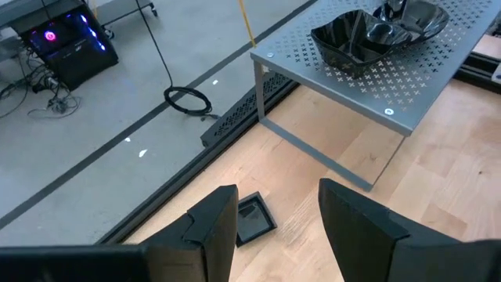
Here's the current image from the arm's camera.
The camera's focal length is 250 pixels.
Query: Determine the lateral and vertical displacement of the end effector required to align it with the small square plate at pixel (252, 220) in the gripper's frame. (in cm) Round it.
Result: Move 1 cm left and 17 cm down.
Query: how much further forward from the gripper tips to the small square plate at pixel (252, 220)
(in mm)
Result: Looks like 211 mm.
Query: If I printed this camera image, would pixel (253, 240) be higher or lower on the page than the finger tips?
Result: In the camera image, pixel (253, 240) appears lower than the finger tips.
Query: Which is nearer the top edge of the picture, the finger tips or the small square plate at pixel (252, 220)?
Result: The finger tips are nearer the top of the picture than the small square plate at pixel (252, 220).
